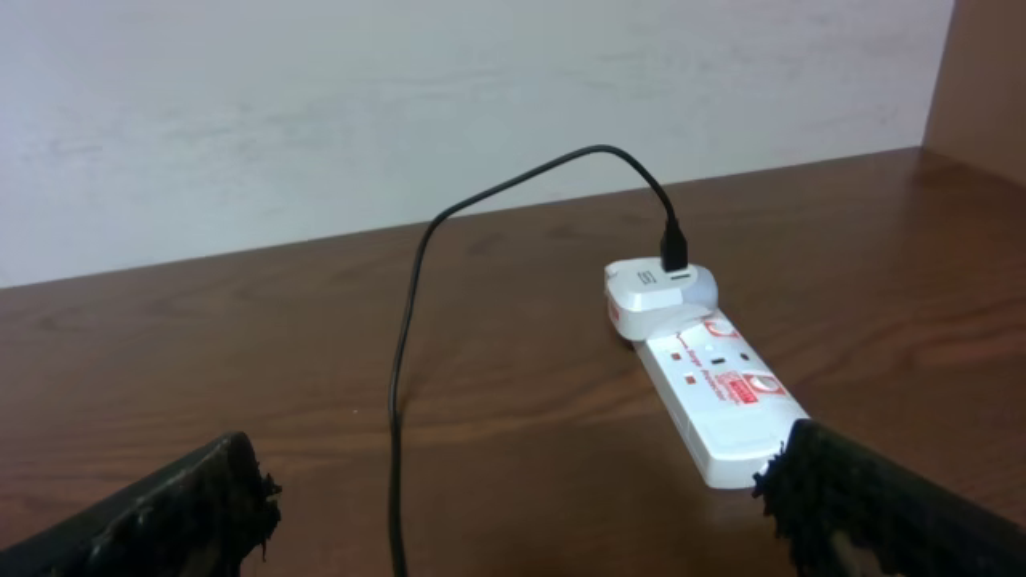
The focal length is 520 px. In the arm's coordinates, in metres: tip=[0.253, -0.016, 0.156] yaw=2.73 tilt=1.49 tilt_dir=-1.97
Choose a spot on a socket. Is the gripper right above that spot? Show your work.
Socket: pixel (720, 393)
Where the gripper would land: below the image
Gap right in the image ≈ 0.100 m
Gap up in the image ≈ 0.160 m
Image right, in the arm's axes = (cos(yaw), sin(yaw)) = (cos(2.73), sin(2.73)) = (-0.916, 0.400)
Image up, in the arm's axes = (-sin(yaw), cos(yaw)) = (-0.400, -0.916)
Move = gap right × image right + gap up × image up = 0.100 × (-0.916, 0.400) + 0.160 × (-0.400, -0.916) = (-0.156, -0.107) m
Goal = tip + move = (0.253, -0.016) + (-0.156, -0.107) = (0.097, -0.123) m
Distance to move = √((-0.156)² + (-0.107)²) = 0.189 m
Lined up (within 0.02 m)? 0.189 ≥ 0.02, so no
